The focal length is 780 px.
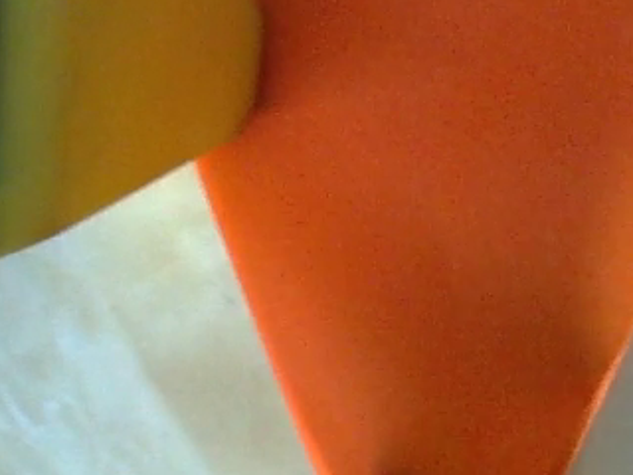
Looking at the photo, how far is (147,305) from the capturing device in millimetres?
115

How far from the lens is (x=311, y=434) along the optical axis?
0.097 meters

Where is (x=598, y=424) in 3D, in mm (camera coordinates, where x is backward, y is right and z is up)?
(-77, 29, -19)

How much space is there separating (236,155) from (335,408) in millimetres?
33

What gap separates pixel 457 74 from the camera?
0.250 ft

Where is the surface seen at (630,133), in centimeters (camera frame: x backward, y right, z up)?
(-6.8, 2.8, 0.9)

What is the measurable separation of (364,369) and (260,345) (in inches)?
0.71

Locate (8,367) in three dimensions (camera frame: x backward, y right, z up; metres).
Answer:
(-0.142, -0.054, -0.023)

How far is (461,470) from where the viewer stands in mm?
85

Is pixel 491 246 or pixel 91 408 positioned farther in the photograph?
pixel 91 408

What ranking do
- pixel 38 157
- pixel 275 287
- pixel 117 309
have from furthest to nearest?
pixel 117 309 > pixel 275 287 > pixel 38 157

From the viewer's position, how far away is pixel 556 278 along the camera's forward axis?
0.075 m

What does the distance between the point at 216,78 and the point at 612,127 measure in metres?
0.040

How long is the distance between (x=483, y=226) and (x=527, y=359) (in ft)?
0.047

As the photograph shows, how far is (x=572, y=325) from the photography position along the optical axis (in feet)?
0.247

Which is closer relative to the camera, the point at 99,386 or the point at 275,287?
the point at 275,287

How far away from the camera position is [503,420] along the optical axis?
8.2 cm

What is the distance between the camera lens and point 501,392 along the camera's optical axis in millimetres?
81

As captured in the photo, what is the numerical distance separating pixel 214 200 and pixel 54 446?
0.212 ft

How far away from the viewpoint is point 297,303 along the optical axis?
3.73 inches

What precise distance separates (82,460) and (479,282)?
0.276 feet

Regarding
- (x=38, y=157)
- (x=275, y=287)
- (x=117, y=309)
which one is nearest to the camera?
(x=38, y=157)

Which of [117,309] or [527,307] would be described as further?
[117,309]
